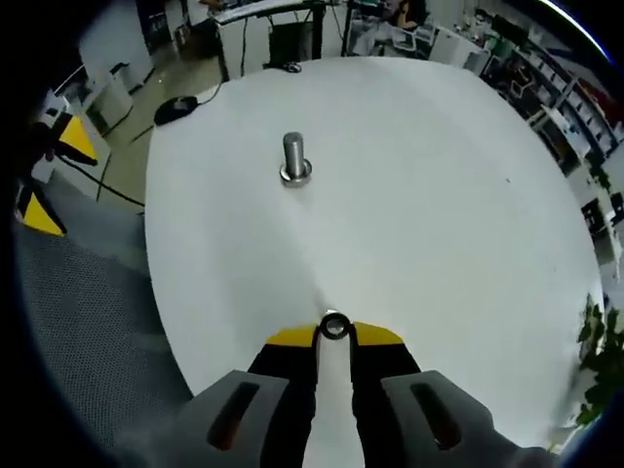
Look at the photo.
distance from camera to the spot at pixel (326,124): 278 mm
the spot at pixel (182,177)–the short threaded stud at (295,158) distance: 177 mm
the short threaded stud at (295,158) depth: 195 mm
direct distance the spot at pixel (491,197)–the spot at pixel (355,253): 259 mm
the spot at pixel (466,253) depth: 216 mm
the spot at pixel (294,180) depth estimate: 221 mm
